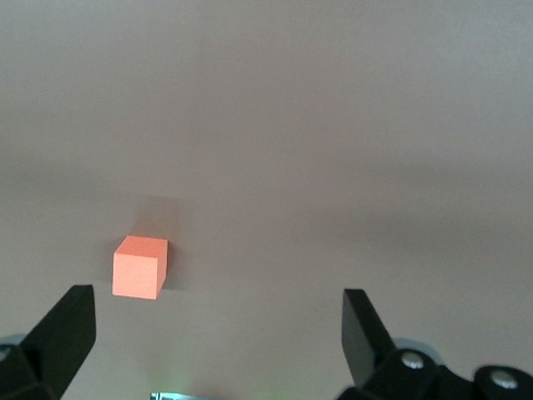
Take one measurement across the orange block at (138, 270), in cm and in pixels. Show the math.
True size ≈ 8.2 cm
Endpoints: (136, 296), (142, 236)
Apparent size = √((142 − 136)² + (296 − 236)²) = 60 px
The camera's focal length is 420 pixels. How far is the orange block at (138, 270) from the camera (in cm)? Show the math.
Distance = focal length × true size ÷ apparent size = 420 × 8.2 ÷ 60 = 57.4 cm
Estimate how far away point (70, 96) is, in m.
0.577
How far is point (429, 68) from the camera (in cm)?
55.4
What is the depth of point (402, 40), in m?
0.547
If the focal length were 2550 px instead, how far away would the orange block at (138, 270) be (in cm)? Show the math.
Distance = focal length × true size ÷ apparent size = 2550 × 8.2 ÷ 60 = 348.5 cm
